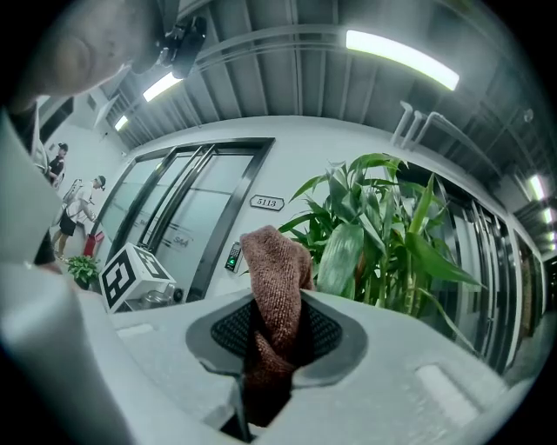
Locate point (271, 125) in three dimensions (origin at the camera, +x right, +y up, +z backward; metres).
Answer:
(-0.112, 1.272, -1.467)

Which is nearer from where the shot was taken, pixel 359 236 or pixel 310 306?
pixel 310 306

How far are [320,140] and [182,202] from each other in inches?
61.99

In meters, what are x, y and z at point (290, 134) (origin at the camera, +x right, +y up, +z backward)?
(0.108, 1.014, -1.316)

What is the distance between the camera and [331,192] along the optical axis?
0.316m

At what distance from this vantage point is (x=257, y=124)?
5.043 feet

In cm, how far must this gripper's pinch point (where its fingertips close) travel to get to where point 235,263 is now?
72.6

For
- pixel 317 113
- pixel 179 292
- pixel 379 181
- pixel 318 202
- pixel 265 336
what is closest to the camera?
pixel 265 336

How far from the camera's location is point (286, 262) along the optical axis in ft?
0.288

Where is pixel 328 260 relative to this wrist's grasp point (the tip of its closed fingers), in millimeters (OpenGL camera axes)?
(70, 5, -59)

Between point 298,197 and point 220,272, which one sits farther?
point 298,197

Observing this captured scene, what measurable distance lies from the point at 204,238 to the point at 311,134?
149.4 cm

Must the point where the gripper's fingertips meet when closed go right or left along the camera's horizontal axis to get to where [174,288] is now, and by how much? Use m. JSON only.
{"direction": "left", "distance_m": 0.132}

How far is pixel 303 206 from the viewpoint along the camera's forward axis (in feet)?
2.935

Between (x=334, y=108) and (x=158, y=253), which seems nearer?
(x=158, y=253)

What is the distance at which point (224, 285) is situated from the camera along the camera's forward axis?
0.735 meters

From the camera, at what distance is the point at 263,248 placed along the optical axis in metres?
0.095

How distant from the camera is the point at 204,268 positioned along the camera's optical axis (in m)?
0.791

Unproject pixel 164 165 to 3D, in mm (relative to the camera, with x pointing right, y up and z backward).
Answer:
(-1782, 894, -1523)

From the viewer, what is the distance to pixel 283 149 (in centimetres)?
119.9

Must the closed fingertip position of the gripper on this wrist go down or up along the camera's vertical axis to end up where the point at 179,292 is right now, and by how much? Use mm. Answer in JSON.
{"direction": "down", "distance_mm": 40}

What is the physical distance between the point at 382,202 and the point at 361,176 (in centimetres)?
11.0

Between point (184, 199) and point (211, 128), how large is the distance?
1.476 meters

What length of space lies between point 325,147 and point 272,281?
1405mm

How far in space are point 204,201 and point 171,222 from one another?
41.8cm

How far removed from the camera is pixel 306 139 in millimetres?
1238

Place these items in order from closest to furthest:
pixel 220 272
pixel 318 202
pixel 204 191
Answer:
1. pixel 220 272
2. pixel 318 202
3. pixel 204 191
